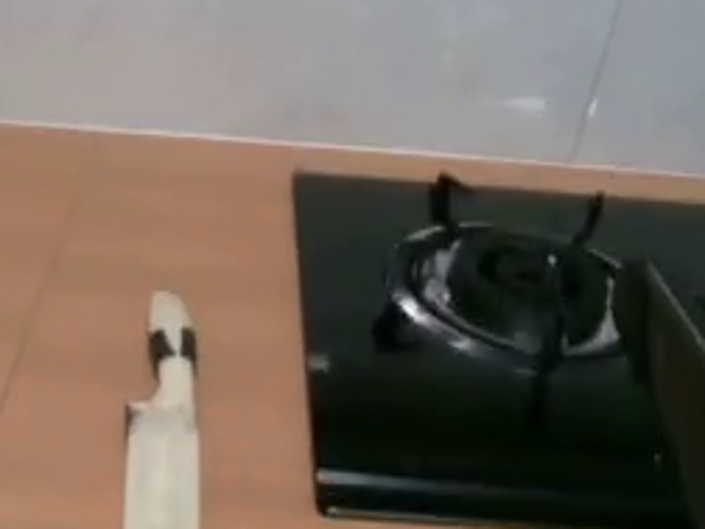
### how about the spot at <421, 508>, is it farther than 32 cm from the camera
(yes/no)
Yes

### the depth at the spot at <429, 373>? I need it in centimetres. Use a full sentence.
The z-distance from the camera to the spot at <429, 373> is 60.0 cm.

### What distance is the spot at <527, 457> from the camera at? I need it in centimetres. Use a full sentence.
The distance between the lens and the spot at <527, 457> is 55.2 cm.

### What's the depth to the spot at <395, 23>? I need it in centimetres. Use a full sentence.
In camera coordinates, the spot at <395, 23> has a depth of 88.2 cm.

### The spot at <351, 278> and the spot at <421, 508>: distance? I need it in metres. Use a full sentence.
The 3D distance between the spot at <351, 278> and the spot at <421, 508> comes to 0.217 m.

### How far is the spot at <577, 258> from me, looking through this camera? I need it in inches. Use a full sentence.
From where the picture was taken, the spot at <577, 258> is about 28.0 in away.

